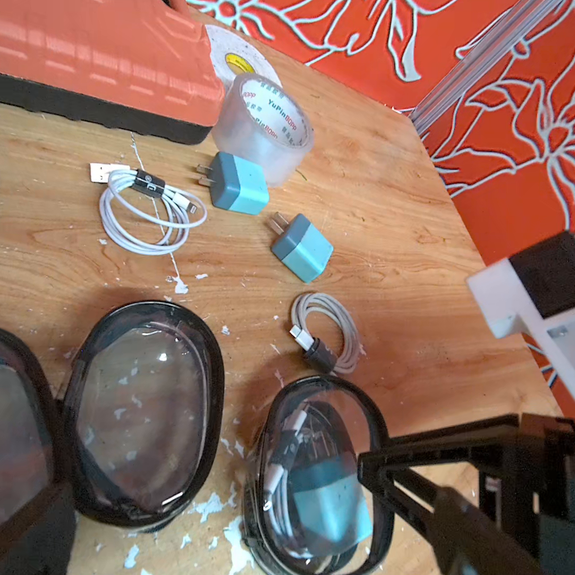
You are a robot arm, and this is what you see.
### how far left right up down to get on the orange tool case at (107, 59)
left 97 millimeters; up 116 millimeters

### if the hand moves 110 millimeters straight ahead, does it still fall short of the orange tool case
Yes or no?
yes

